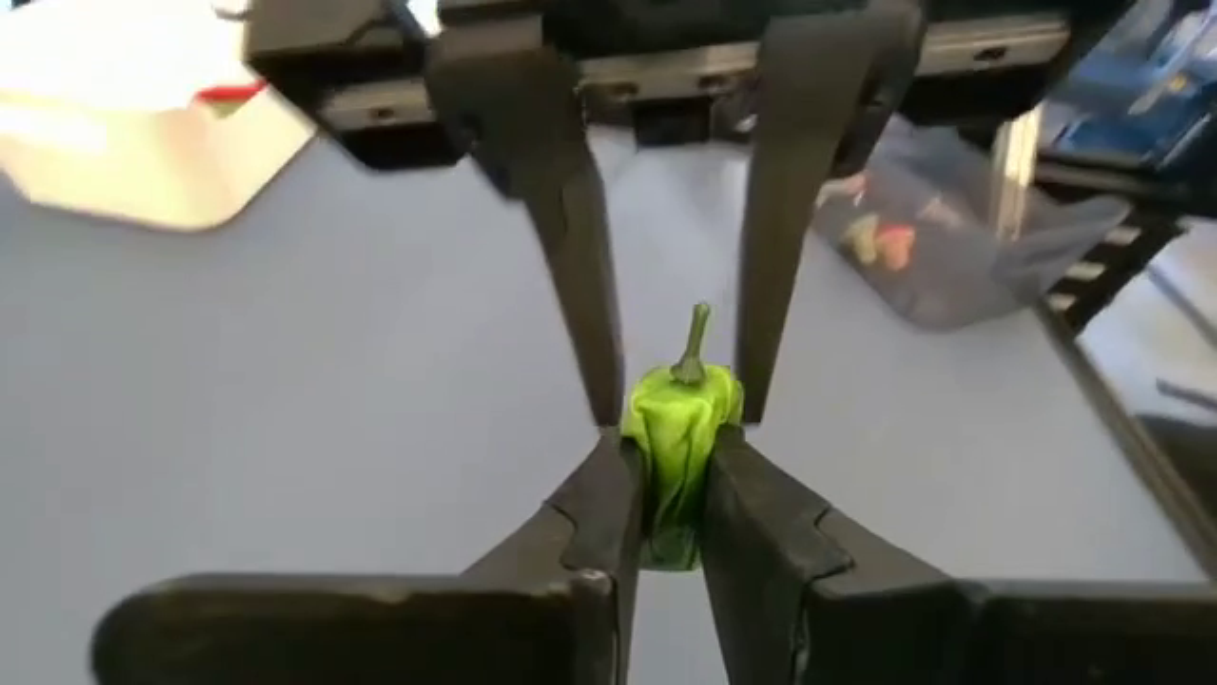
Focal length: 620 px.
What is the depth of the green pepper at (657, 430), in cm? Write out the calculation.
Real size ≈ 1.5 cm
Opposite edges: (622, 420), (711, 447)
Size in the image = sqrt((711 - 622)^2 + (447 - 420)^2) = 93 px
Distance from the camera = focal length * real size / size in the image = 620 * 1.5 / 93 = 10.0 cm
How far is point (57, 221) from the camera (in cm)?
35.2
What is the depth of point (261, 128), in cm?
38.2
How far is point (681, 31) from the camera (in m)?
0.131
